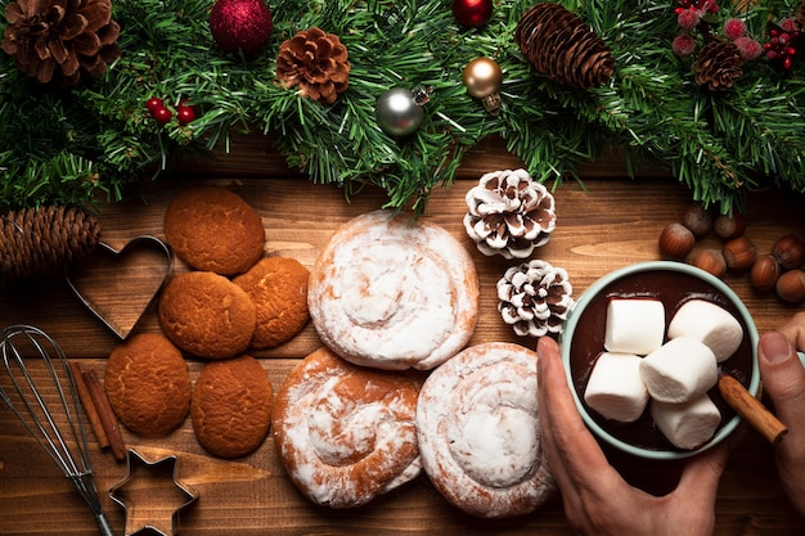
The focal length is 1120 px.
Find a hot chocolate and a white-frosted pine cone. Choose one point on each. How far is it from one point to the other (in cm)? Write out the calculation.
Hot chocolate: at (671, 302), depth ≈ 57.9 cm
White-frosted pine cone: at (509, 214), depth ≈ 59.3 cm
Offset across the image ≈ 9.5 cm
Depth offset = 59.3 - 57.9 = 1.4 cm
Distance = sqrt(offset across the image^2 + depth offset^2) = sqrt(9.5^2 + 1.4^2) = 9.6 cm
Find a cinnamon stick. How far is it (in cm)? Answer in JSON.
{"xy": [106, 415], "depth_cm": 61.4}
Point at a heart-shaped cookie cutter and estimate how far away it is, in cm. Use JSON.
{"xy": [121, 280], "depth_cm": 61.9}
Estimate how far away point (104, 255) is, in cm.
61.7
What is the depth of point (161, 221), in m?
0.62
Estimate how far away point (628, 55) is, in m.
0.58
